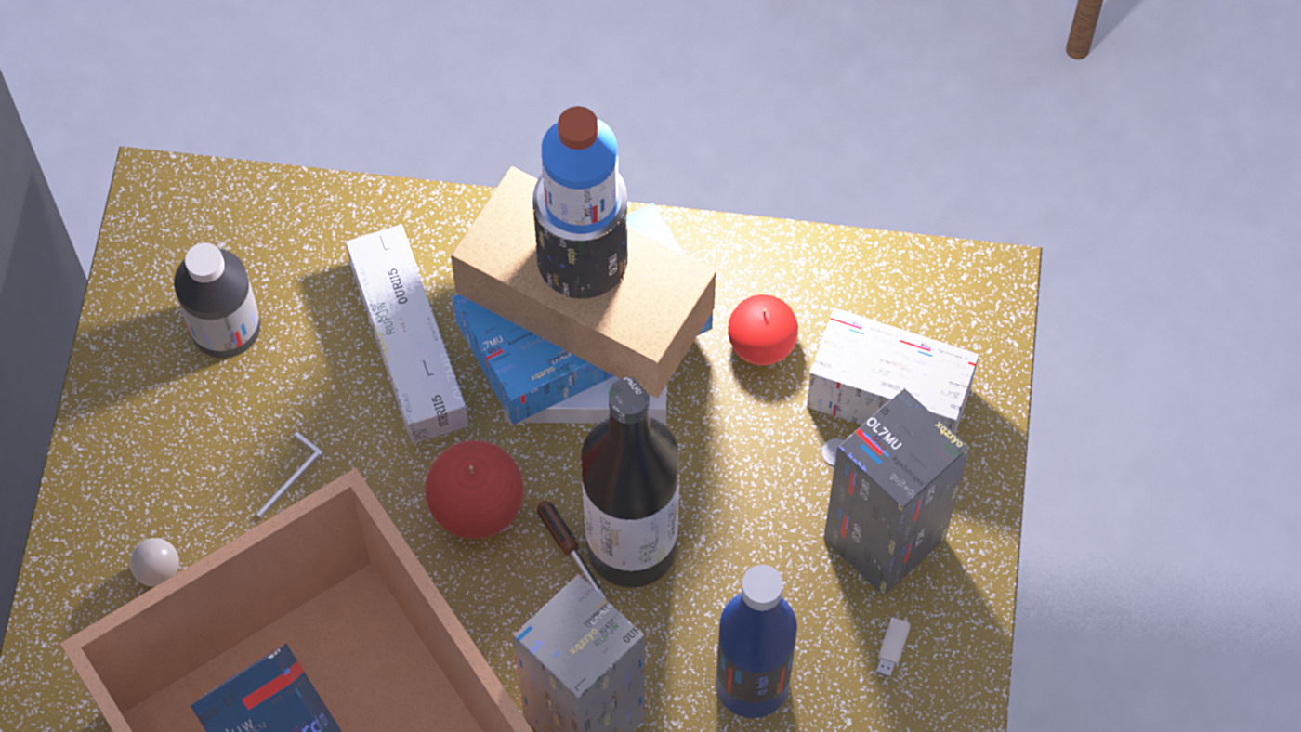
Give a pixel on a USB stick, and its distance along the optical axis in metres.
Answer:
(892,646), 2.256 metres

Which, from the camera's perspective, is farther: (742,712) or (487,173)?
(487,173)

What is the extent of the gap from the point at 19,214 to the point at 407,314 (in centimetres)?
40.1

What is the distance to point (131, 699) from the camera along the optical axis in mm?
2227

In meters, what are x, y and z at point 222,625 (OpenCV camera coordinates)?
(-0.342, 0.208, 2.214)

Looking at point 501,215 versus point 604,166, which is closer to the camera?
point 604,166

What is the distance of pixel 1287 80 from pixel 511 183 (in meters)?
1.30

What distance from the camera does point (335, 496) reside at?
214.0 cm

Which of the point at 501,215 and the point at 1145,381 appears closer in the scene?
the point at 501,215

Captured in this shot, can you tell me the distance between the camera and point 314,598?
228.1 centimetres

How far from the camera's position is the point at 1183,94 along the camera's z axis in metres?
3.23

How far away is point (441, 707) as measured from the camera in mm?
2241

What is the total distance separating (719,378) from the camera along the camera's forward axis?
2368 millimetres

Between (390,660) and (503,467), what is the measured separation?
18.2cm

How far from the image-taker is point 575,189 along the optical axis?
2.07 m

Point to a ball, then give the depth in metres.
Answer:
[153, 561], 2.256 metres

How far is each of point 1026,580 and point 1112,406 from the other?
231mm

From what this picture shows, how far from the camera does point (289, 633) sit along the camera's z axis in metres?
2.27

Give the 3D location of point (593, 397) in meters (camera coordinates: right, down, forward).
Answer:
(-0.048, 0.026, 2.326)
